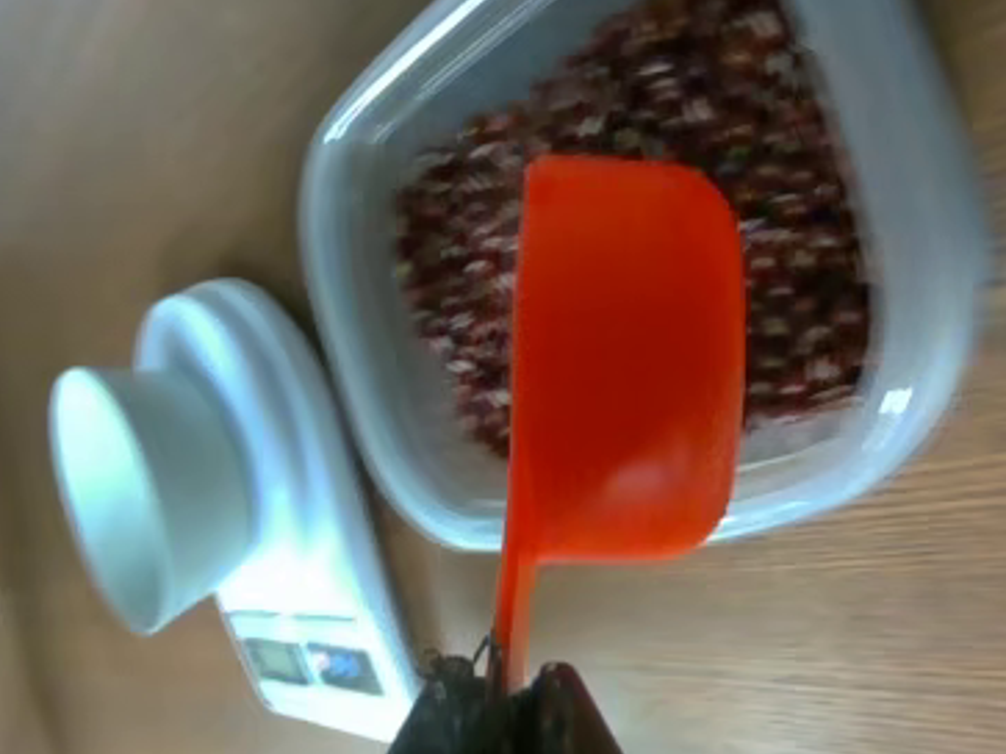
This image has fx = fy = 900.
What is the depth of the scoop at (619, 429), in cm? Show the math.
Physical size ≈ 2.5 cm
Endpoints: (514, 422), (735, 437)
Size in pixels = √((735 - 514)² + (437 - 422)²) = 222 px
Depth = focal length × physical size / size in pixels = 900 × 2.5 / 222 = 10.1 cm
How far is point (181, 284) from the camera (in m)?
0.493
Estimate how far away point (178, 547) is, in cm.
35.6
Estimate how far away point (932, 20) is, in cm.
18.8
